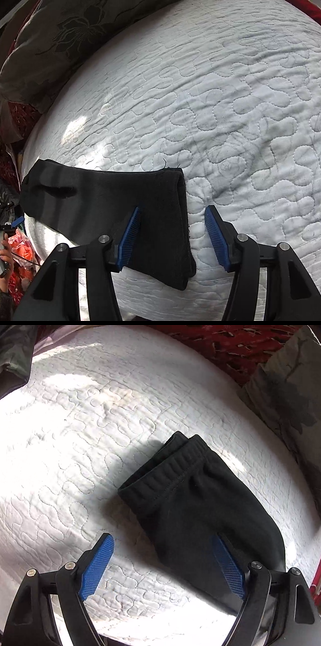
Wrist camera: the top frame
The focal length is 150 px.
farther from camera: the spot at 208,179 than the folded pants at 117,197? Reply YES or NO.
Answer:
NO
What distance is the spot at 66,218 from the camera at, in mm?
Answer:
Close to 222 millimetres.
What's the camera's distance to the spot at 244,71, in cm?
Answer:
Approximately 12.0 centimetres.
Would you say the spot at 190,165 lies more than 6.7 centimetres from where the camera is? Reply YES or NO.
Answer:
YES
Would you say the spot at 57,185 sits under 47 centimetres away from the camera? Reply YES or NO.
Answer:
YES
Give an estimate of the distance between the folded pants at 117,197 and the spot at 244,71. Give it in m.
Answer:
About 0.201 metres apart.
